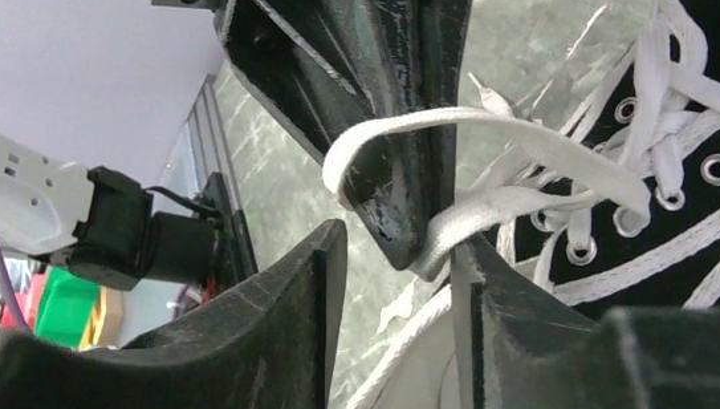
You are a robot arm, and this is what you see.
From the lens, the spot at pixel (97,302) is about 923 mm away.
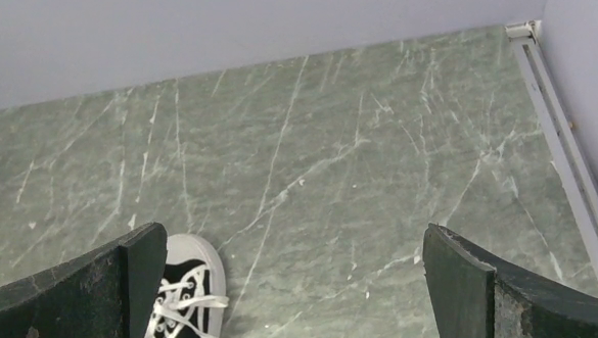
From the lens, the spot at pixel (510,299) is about 82 mm away.
